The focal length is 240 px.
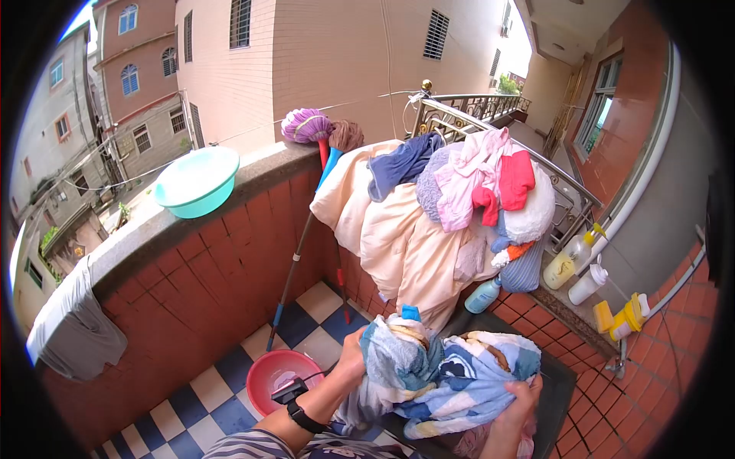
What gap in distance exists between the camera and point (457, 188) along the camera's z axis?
1.815ft

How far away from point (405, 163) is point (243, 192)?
22.52 inches

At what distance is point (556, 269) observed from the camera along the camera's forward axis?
529mm

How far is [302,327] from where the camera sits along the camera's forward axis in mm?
1375

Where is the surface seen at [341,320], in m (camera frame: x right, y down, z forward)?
(-0.160, 0.601, 1.463)

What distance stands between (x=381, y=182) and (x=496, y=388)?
658mm

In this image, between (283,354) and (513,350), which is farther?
(283,354)

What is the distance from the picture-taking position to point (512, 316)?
72.2cm

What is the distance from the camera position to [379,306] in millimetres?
1391

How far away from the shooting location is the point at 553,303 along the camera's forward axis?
574mm

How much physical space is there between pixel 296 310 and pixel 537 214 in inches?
55.33

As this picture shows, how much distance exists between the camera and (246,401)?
94.6cm

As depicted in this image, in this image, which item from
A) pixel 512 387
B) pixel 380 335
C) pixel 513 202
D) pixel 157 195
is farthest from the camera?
pixel 157 195

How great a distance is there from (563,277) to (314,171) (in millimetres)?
1022

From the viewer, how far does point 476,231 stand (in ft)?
2.098

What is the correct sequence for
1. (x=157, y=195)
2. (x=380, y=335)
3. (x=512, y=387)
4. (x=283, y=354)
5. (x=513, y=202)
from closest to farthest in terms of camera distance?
(x=512, y=387), (x=380, y=335), (x=513, y=202), (x=157, y=195), (x=283, y=354)

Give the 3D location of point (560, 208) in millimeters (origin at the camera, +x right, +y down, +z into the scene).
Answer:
(1547, -161, 1376)

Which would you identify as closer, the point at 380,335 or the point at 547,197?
the point at 380,335

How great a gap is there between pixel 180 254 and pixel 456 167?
3.076 feet

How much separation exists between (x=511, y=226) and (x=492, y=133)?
0.984 feet

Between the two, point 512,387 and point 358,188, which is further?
point 358,188

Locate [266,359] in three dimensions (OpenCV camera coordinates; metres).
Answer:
(-0.523, 0.694, 1.027)

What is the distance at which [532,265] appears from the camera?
53.5 centimetres
